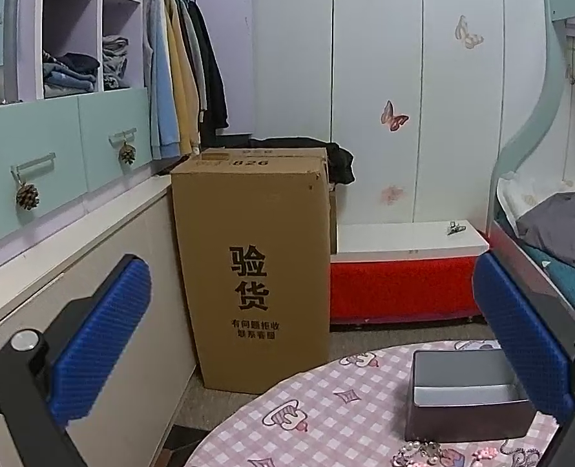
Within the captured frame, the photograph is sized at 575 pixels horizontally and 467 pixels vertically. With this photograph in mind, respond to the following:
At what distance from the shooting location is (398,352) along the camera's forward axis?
1.765ft

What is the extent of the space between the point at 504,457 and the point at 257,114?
1.590 m

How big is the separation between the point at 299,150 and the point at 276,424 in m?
0.986

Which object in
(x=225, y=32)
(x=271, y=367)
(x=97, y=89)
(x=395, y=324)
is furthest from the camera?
(x=395, y=324)

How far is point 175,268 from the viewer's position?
47.29 inches

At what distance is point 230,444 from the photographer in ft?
1.323

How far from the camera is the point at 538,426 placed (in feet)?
1.185

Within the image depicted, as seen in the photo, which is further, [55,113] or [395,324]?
[395,324]

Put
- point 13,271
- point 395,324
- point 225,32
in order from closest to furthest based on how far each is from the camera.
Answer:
1. point 13,271
2. point 225,32
3. point 395,324

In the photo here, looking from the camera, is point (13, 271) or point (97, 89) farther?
point (97, 89)

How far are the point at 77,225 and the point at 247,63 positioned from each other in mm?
1025

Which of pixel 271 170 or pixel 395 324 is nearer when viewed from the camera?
pixel 271 170

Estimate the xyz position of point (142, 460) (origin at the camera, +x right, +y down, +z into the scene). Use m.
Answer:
(-0.396, 0.651, 0.924)

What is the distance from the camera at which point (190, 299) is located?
124.0cm

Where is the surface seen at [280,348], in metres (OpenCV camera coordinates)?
(-0.025, 0.380, 1.276)

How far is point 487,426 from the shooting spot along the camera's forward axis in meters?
0.356

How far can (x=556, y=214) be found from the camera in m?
1.343

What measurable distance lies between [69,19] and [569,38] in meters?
2.011

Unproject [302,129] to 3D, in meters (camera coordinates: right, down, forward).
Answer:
(0.062, -0.449, 1.688)

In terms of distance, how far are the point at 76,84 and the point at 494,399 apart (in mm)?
1004

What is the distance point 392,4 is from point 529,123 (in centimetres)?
83.0

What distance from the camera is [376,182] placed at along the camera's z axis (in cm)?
174.3

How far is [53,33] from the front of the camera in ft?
2.785
